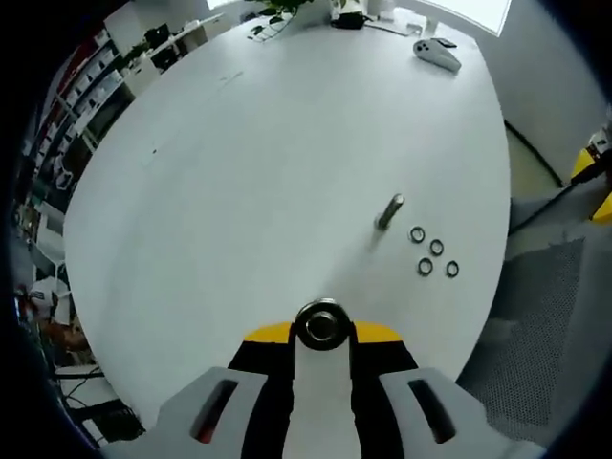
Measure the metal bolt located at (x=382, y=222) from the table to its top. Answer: 6.2 cm
